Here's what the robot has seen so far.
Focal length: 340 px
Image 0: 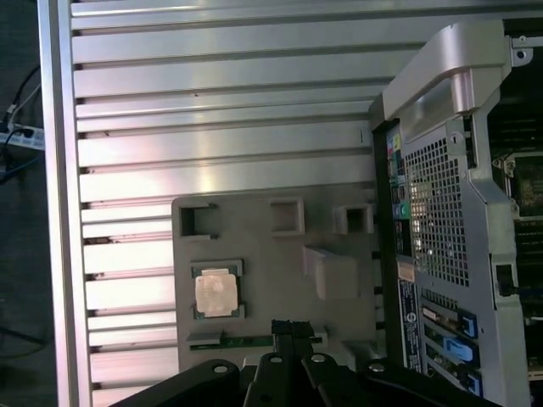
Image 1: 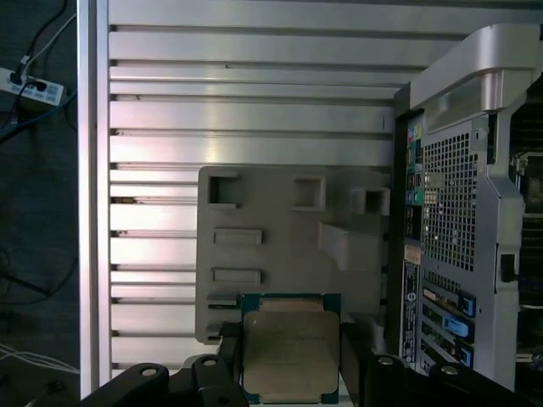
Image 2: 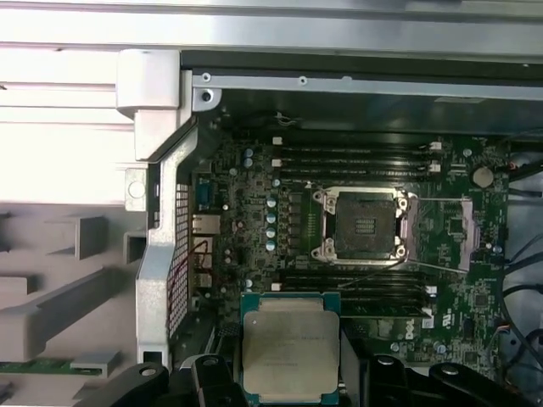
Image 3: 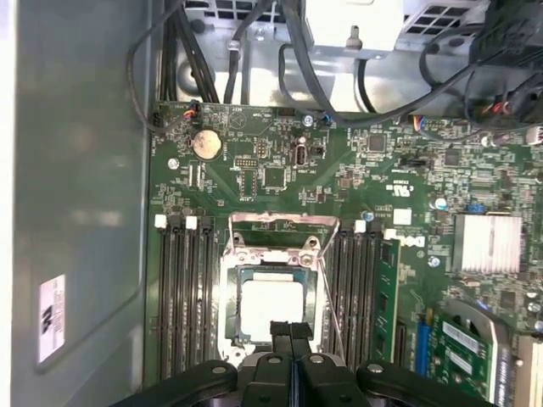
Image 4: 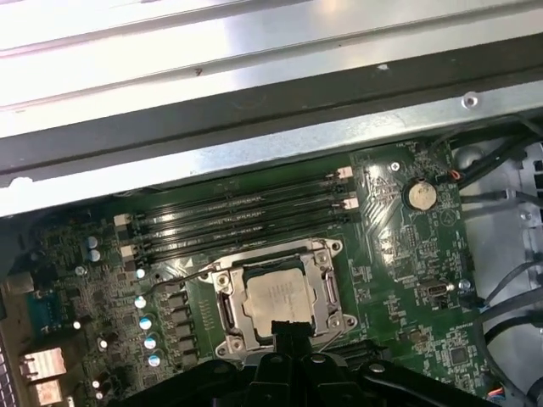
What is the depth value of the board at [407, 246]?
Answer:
243 millimetres.
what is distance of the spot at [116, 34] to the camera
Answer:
252 millimetres.
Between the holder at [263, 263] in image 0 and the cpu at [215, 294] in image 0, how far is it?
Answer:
61 millimetres.
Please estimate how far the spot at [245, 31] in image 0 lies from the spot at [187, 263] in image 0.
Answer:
273 millimetres.
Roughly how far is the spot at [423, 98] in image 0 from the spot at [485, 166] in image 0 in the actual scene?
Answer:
85 millimetres.
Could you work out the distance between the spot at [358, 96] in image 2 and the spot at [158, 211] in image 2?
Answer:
129 millimetres.
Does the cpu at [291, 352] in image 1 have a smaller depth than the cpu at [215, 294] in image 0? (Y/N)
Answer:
Y.
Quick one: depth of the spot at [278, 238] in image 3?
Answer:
247 millimetres.
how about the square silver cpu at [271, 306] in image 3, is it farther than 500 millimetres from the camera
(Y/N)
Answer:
N.
